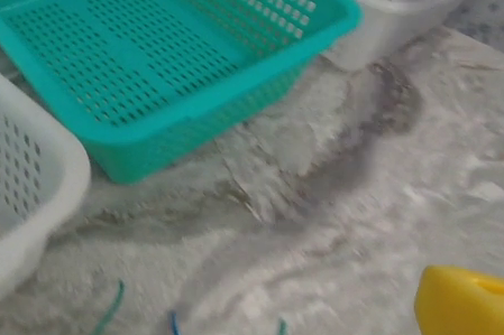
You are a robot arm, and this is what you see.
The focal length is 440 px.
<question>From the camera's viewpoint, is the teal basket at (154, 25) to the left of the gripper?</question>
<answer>Yes</answer>
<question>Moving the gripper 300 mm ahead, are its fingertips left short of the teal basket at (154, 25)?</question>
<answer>Yes</answer>
